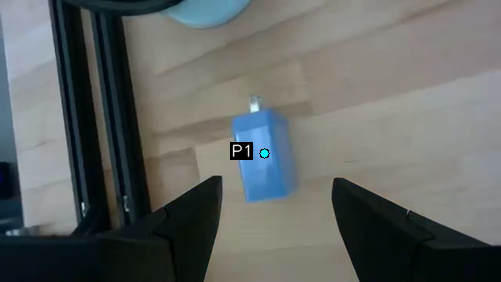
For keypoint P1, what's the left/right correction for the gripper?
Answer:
0.3 centimeters left
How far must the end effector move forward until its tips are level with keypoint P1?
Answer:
4.6 centimeters
